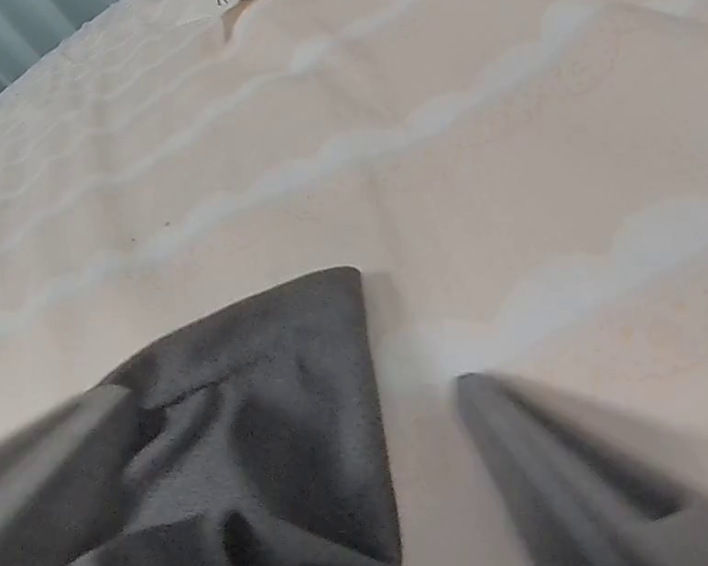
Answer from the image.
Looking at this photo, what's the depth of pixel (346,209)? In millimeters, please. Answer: 137 mm
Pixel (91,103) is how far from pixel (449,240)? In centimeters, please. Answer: 35.8 cm
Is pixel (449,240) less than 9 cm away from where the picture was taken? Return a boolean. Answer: false
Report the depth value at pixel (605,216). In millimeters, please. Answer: 102 mm
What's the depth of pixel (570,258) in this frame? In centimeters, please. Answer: 10.1 cm
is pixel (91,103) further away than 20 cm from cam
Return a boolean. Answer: true
